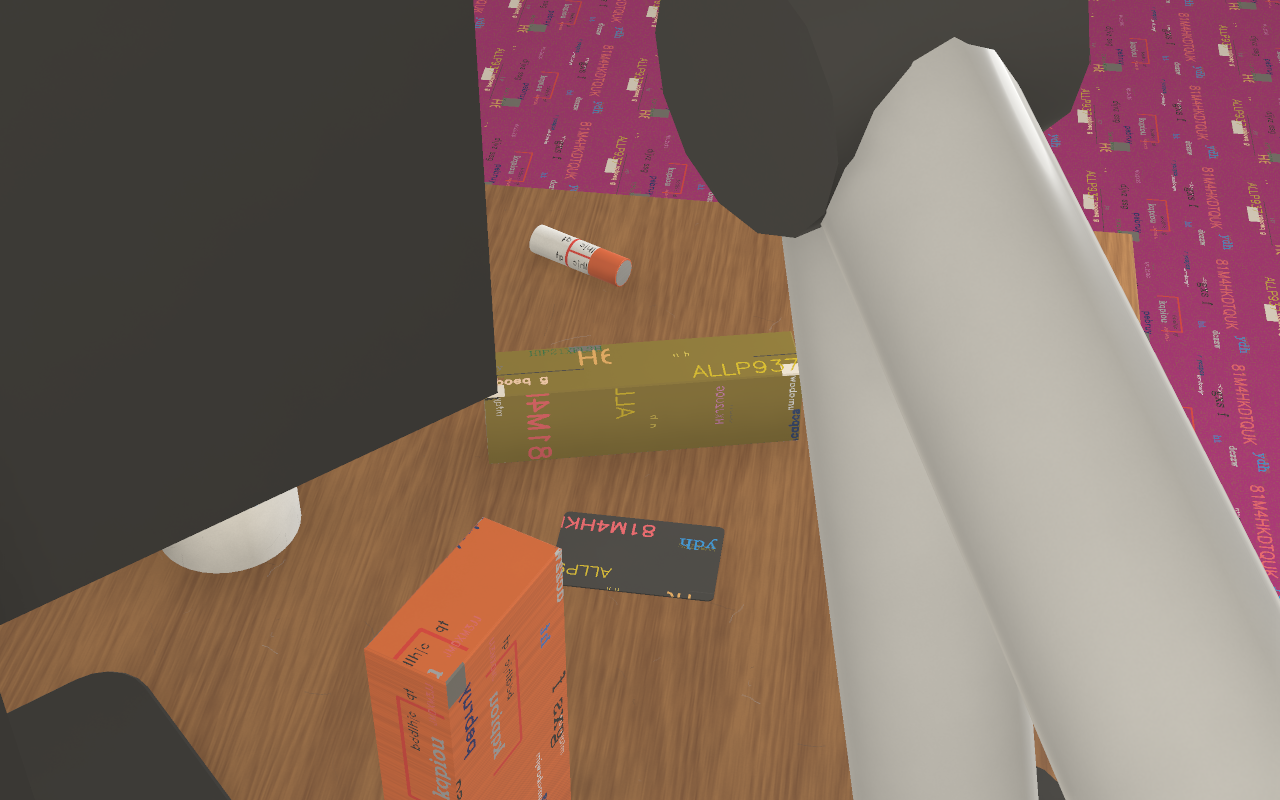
Of the battery at (580, 255) and the card at (640, 556), which is a longer way from the camera?
The battery.
camera-to-pixel (50, 745) minus camera-to-pixel (1222, 502)?
~45.3 cm.
Who's farther from the camera here, the box at (644, 397) or pixel (858, 330)?
The box at (644, 397).
Less than 70 cm from the camera: is that where pixel (513, 421) is? Return a boolean.
False
Say the depth of pixel (195, 230).
~72.7 cm.
At what distance from the camera does pixel (376, 790) appear?
~89.6 cm.
Camera-to-pixel (1024, 187) range?
~48.5 cm.
I'd like to know the distance between the card at (640, 556) and the battery at (580, 255).
~24.8 cm.
